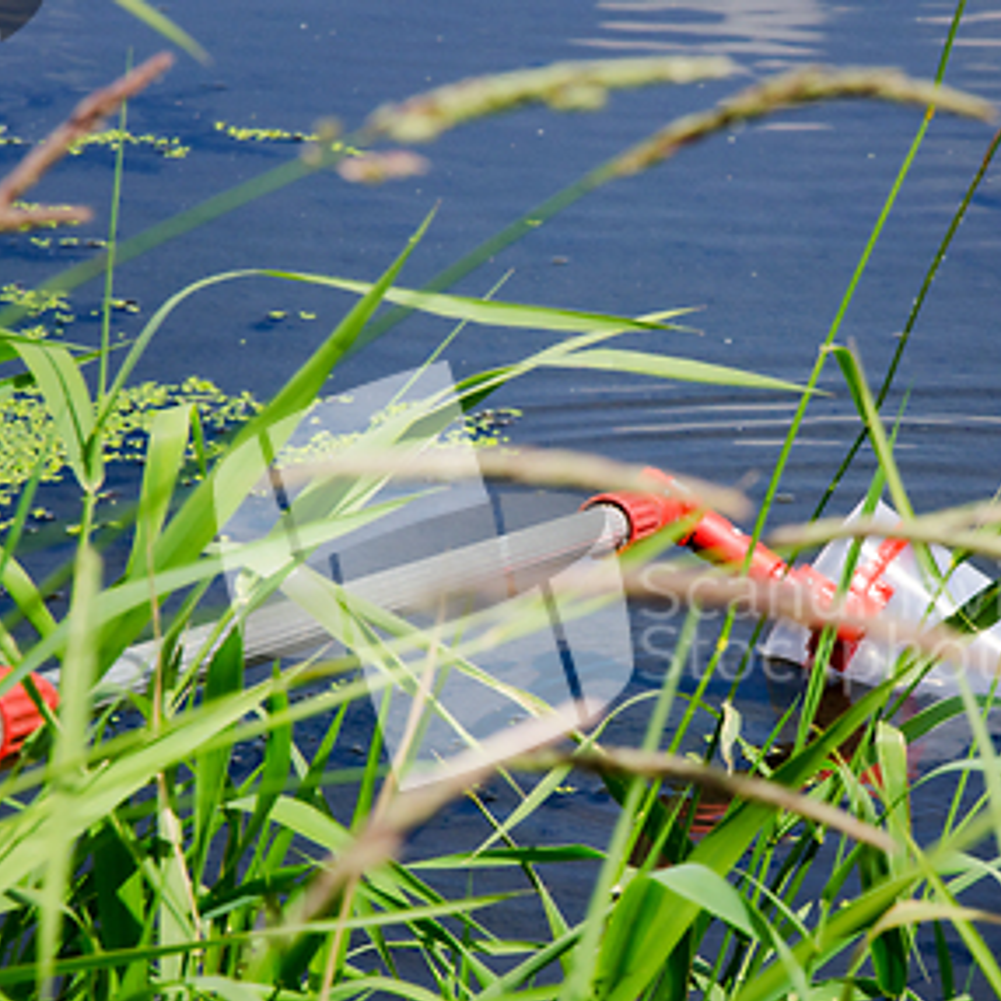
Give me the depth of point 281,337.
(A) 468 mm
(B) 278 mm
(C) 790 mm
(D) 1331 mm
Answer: D
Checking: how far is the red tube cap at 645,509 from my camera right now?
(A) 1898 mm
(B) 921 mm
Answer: B
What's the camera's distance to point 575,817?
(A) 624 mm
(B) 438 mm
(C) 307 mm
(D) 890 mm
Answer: D
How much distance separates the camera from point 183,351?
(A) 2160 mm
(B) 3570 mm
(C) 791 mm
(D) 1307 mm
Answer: D
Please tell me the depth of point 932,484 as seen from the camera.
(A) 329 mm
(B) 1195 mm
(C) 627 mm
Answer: B
